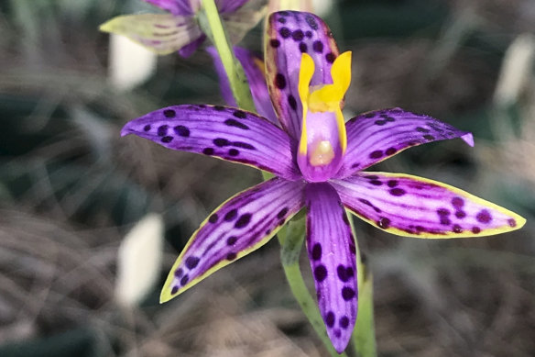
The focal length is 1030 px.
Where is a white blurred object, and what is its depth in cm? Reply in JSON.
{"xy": [139, 261], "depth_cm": 16.4}
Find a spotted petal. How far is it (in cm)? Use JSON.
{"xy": [421, 207], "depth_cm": 11.1}
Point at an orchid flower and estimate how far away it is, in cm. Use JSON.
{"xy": [313, 171], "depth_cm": 11.4}
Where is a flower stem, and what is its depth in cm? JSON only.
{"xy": [298, 282], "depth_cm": 12.2}
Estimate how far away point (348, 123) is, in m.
0.12
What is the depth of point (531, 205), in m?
0.19
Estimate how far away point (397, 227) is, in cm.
11.1
